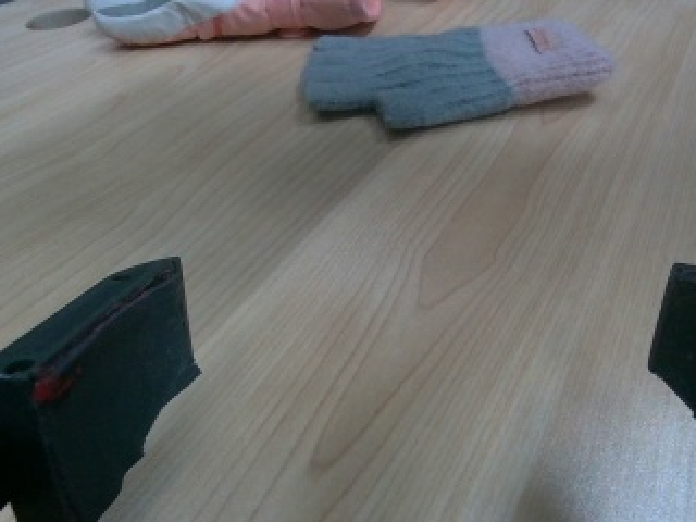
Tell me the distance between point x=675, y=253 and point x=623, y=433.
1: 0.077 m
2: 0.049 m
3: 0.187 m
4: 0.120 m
1
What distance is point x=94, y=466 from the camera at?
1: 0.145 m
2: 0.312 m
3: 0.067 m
3
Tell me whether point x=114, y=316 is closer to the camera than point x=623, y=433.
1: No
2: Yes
2
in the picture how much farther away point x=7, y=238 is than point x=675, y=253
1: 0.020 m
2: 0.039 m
2
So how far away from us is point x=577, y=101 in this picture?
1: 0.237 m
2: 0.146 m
1
